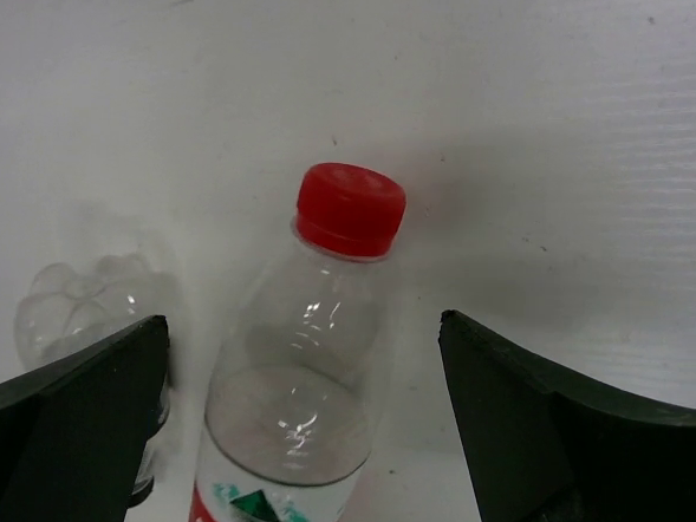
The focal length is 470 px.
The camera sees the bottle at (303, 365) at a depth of 17 centimeters.
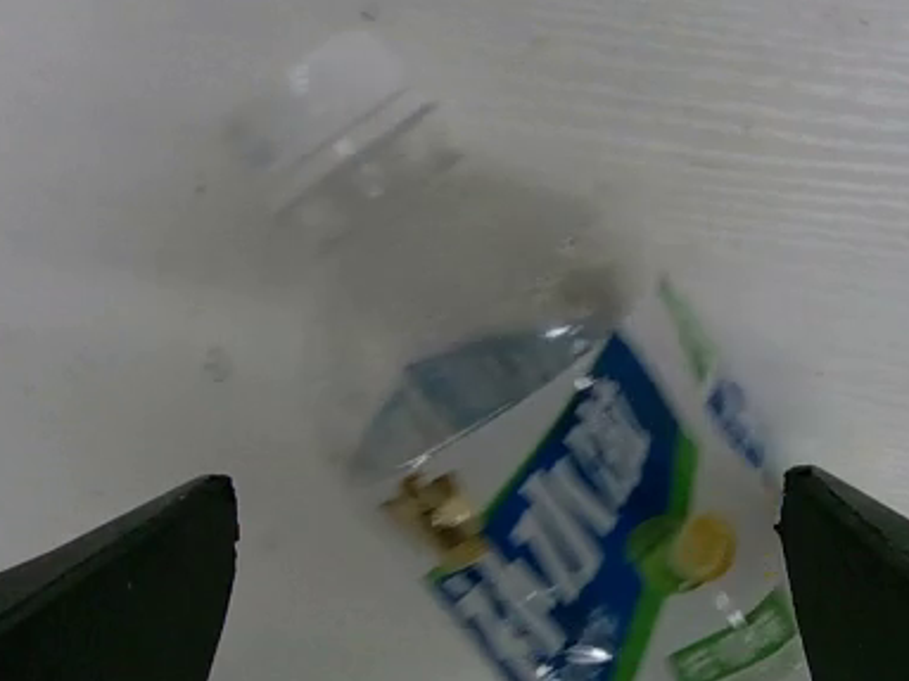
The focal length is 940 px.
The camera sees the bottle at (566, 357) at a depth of 20 centimeters.
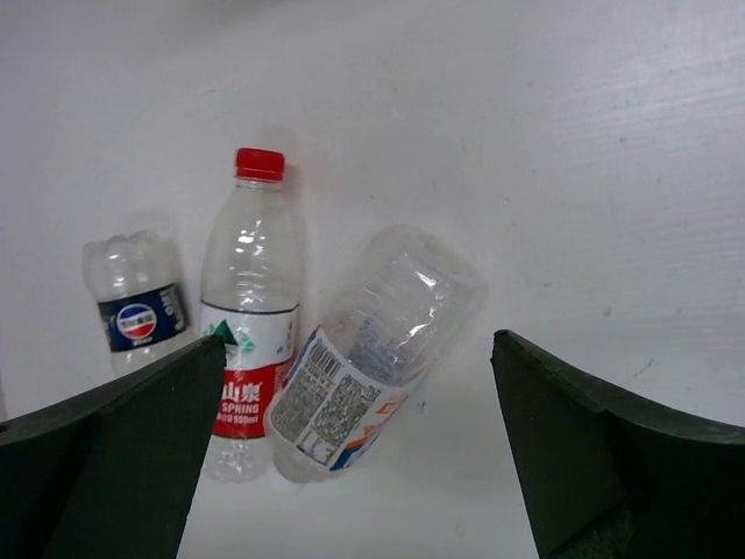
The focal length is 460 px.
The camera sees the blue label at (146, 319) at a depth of 35 centimeters.
